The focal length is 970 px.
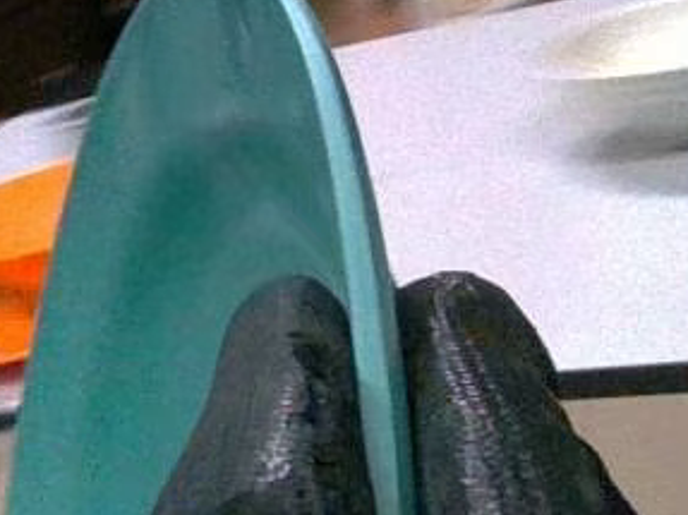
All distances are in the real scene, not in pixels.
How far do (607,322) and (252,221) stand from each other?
310 millimetres

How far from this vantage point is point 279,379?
7.3 cm

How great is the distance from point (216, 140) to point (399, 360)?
10.4cm

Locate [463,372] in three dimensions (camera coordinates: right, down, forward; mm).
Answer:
(9, 9, 76)

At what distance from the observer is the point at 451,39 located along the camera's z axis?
0.962 m

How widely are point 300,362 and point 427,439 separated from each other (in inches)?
0.43

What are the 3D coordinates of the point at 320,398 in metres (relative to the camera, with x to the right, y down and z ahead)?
(-0.002, 0.010, 0.072)

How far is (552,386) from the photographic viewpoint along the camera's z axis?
8.1cm

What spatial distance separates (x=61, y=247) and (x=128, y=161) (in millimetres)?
32

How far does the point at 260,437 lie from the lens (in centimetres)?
6.8

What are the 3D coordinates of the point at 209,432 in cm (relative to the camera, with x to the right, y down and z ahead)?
(-1.0, 1.3, 7.2)

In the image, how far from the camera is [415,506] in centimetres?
7.0

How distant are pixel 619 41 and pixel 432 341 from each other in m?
0.636

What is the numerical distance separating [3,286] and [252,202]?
1.628 ft

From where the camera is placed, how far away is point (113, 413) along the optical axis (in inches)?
8.57

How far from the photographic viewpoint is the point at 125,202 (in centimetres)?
20.4

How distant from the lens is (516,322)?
8.7 centimetres

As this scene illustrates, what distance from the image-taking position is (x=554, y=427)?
7.2 centimetres
